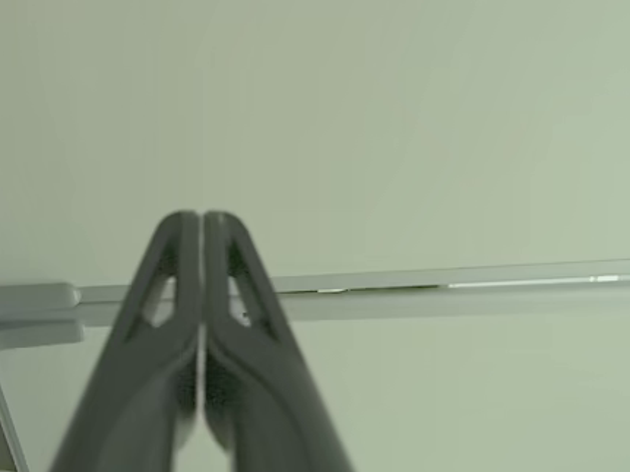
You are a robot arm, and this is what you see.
The depth of the surface at [620, 332] is 106.6 centimetres.
The direct distance between the surface at [620, 332] and the surface at [529, 25] works out to 48.2 centimetres.
The estimated depth of the surface at [458, 408] from the camera is 113.3 centimetres.
From the surface at [344, 176] to the surface at [385, 447] it is 50.2 centimetres.
The surface at [529, 25] lies at roughly 79.2 centimetres from the camera.
Comparing the surface at [385, 447] with the surface at [344, 176], the object at greater depth is the surface at [385, 447].
Seen from the camera, the surface at [617, 206] lies at a depth of 94.1 centimetres.
